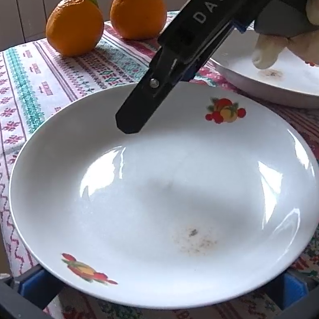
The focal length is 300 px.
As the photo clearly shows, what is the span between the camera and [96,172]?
19.2 cm

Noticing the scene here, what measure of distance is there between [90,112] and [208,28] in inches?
4.27

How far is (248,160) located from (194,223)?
0.062 m

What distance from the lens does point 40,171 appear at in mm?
170

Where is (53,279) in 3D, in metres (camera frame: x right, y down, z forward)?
(-0.046, 0.051, 0.117)

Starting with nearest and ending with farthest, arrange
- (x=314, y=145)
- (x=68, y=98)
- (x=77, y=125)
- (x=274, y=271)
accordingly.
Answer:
(x=274, y=271), (x=77, y=125), (x=314, y=145), (x=68, y=98)

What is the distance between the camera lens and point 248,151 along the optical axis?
201 millimetres

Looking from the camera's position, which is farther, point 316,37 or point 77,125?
point 77,125

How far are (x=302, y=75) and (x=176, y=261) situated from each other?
293mm

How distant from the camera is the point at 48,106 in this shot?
281 mm

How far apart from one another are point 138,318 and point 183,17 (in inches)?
5.78

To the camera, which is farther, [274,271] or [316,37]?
[316,37]

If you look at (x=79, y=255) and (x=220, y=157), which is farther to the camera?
(x=220, y=157)

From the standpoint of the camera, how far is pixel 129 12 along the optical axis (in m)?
0.381

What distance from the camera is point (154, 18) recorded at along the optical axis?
1.302 ft

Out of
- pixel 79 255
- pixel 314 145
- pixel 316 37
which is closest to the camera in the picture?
pixel 79 255

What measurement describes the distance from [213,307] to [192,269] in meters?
0.022

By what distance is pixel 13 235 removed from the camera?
172 millimetres

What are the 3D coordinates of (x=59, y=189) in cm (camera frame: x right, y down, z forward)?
(-5.9, 1.7, 17.3)

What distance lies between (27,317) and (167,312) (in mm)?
85

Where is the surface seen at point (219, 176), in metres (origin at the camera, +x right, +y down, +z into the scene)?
(0.038, 0.011, 0.192)

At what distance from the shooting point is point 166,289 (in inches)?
4.81

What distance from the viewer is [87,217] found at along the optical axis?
6.54 inches
